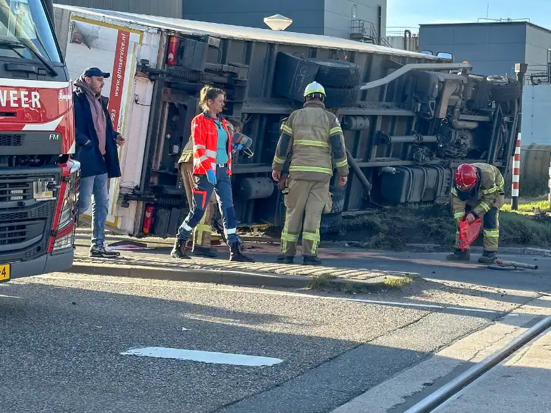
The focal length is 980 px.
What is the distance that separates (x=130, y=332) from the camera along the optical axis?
6.70 metres

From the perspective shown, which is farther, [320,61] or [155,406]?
[320,61]

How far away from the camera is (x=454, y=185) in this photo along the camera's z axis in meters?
11.0

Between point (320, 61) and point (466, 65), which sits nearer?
point (320, 61)

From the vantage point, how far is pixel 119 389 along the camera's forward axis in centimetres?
527

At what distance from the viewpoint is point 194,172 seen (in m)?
9.89

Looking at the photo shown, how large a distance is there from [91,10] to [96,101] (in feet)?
8.17

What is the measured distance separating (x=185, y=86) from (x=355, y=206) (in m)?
3.93

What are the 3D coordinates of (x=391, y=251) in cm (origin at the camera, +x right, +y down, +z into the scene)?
(146, 56, 1223)

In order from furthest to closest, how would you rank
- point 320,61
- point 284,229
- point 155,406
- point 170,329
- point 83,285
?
point 320,61, point 284,229, point 83,285, point 170,329, point 155,406

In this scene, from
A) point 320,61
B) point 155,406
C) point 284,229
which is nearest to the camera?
point 155,406

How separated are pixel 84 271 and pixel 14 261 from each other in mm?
2666

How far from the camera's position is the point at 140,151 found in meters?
10.9

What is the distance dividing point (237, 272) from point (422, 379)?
3650mm

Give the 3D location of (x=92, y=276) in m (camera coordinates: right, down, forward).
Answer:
(-1.75, 0.68, 9.40)

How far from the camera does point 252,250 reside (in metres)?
12.0

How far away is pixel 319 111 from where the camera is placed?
33.1ft

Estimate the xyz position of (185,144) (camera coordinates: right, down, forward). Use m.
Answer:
(-1.01, -0.69, 10.96)

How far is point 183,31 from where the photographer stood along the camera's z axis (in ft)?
35.4

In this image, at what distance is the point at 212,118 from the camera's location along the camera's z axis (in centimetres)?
982

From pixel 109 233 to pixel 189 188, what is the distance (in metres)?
1.56

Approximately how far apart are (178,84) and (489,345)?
5399 millimetres

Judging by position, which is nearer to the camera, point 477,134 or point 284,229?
point 284,229
